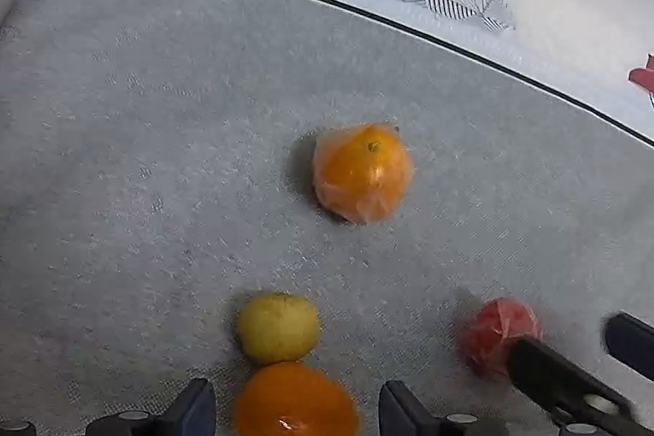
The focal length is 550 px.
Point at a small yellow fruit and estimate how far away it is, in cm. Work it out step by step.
Pixel: (277, 327)
Endpoints: (236, 333), (318, 321)
Size in pixels = √((318 - 236)² + (333 - 321)²) = 83 px
True size ≈ 2.9 cm
Distance = focal length × true size / size in pixels = 550 × 2.9 / 83 = 19.2 cm
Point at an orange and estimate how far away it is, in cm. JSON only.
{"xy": [293, 413], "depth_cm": 15.1}
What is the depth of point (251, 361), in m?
0.20
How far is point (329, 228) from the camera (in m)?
0.23
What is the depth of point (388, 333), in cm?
21.9
